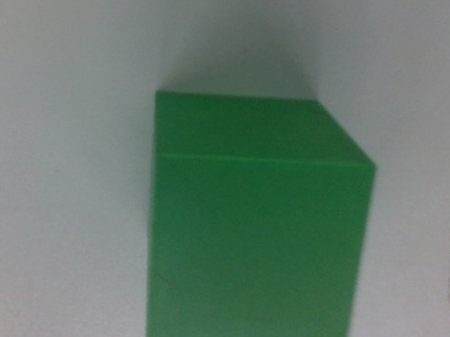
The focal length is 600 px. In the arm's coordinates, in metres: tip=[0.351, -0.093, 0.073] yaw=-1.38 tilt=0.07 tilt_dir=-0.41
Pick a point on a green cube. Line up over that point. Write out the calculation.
Green cube: at (254, 221)
Spot straight below the gripper: (209, 215)
Offset right in the image ≈ 0.010 m
Offset up in the image ≈ -0.003 m
Image right, in the arm's axes = (cos(yaw), sin(yaw)) = (cos(-1.38), sin(-1.38)) = (0.190, -0.982)
Image up, in the arm's axes = (-sin(yaw), cos(yaw)) = (0.982, 0.190)
Move = offset right * image right + offset up * image up = 0.010 * (0.190, -0.982) + (-0.003) * (0.982, 0.190) = (-0.001, -0.010) m
Goal = tip + move = (0.351, -0.093) + (-0.001, -0.010) = (0.350, -0.103) m
Length of the move = sqrt((-0.001)^2 + (-0.010)^2) = 0.010 m
Lined up before the move (within 0.02 m)? 0.010 < 0.02, so yes
